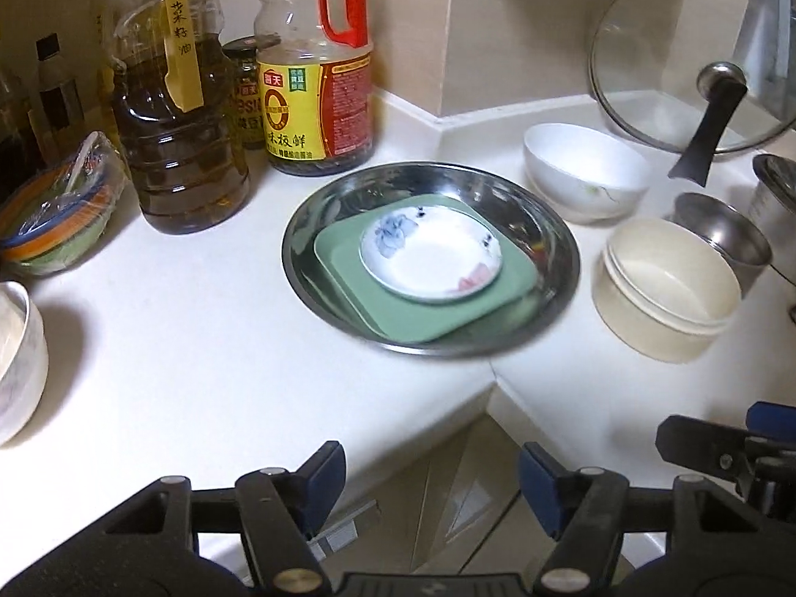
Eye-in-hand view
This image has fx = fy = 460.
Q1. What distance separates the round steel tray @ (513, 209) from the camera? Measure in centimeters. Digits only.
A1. 36.2

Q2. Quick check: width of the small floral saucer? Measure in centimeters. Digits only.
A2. 10.4

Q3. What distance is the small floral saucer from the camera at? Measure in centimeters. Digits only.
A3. 34.4

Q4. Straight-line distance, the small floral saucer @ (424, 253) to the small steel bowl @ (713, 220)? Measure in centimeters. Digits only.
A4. 29.9

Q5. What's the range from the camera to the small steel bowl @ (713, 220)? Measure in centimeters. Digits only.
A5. 38.7

